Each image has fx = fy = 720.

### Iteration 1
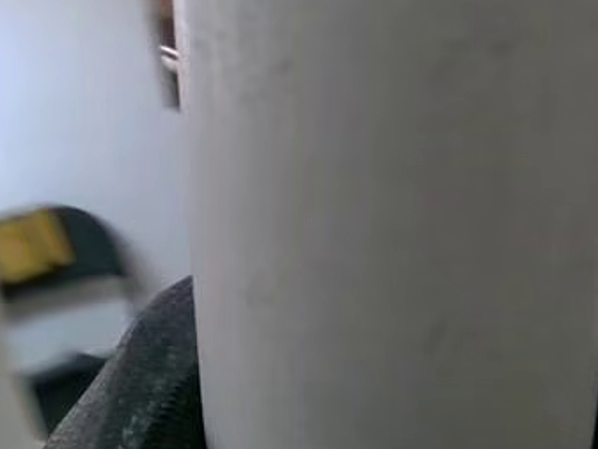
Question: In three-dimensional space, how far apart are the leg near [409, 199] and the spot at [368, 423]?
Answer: Roughly 0.7 inches.

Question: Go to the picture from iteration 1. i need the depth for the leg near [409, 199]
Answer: Roughly 2.0 inches.


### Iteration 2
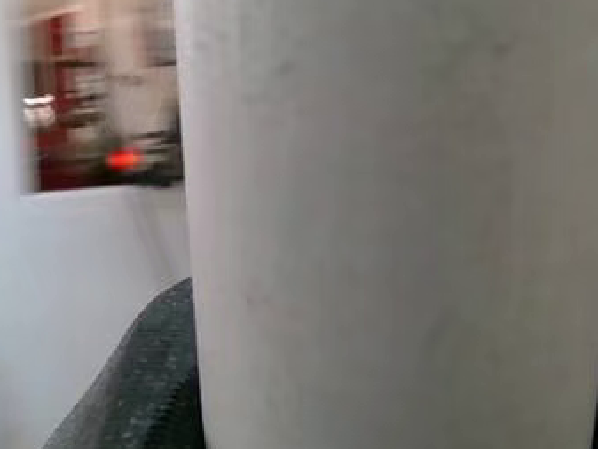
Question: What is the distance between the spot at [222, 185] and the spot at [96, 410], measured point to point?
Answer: Roughly 1.0 inches.

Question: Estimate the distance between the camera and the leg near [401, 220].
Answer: Roughly 2.1 inches.


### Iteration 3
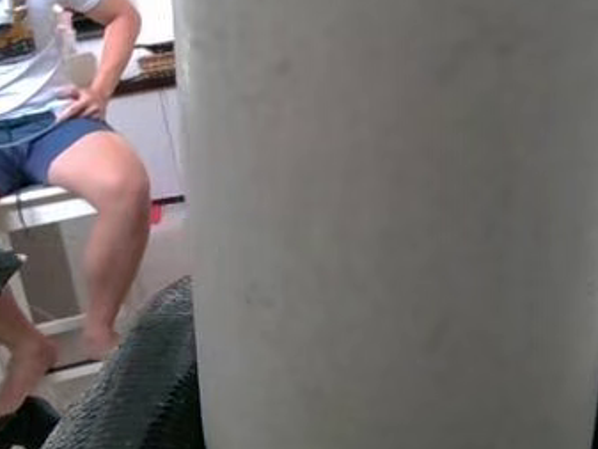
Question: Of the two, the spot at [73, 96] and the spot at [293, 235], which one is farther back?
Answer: The spot at [73, 96].

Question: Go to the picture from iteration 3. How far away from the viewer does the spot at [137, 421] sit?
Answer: Roughly 2.4 inches.

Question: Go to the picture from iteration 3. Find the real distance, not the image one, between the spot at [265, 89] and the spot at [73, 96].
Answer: Roughly 64.8 inches.

